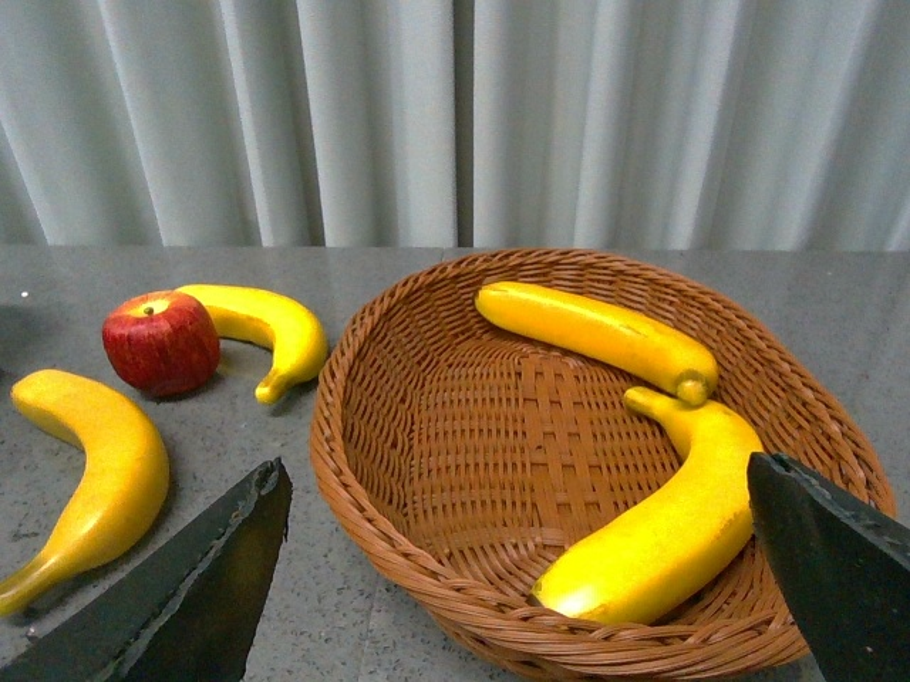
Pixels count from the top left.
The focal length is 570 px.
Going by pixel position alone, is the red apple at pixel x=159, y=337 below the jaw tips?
No.
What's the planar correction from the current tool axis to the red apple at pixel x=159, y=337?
Left: 20.0 cm, then down: 10.7 cm.
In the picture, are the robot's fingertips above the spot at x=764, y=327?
No.
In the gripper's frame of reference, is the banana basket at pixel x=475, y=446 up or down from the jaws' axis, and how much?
Down: 14.6 cm.
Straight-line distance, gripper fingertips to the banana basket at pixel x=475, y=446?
23.2 cm.
